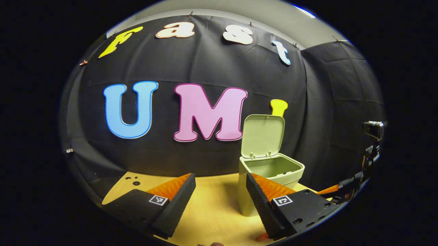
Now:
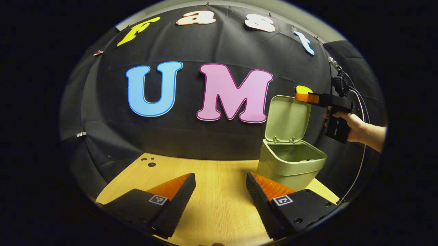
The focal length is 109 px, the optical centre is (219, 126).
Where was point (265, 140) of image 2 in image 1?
[241, 157]
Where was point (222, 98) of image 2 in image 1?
[198, 119]
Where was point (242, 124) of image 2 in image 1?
[219, 143]
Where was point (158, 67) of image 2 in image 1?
[134, 87]
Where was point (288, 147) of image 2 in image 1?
[265, 162]
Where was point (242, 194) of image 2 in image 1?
[229, 206]
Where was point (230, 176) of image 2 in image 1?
[214, 190]
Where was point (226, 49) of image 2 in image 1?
[201, 66]
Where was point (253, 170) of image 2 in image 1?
[235, 183]
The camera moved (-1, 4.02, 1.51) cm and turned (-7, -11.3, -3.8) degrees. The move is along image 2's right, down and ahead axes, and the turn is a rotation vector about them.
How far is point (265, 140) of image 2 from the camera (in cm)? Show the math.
In image 1: (241, 157)
Lens distortion: too large to triangulate
Estimated depth ≈ 39.1 cm
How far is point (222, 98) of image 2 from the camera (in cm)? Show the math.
In image 1: (198, 119)
Lens distortion: too large to triangulate
Estimated depth ≈ 47.5 cm
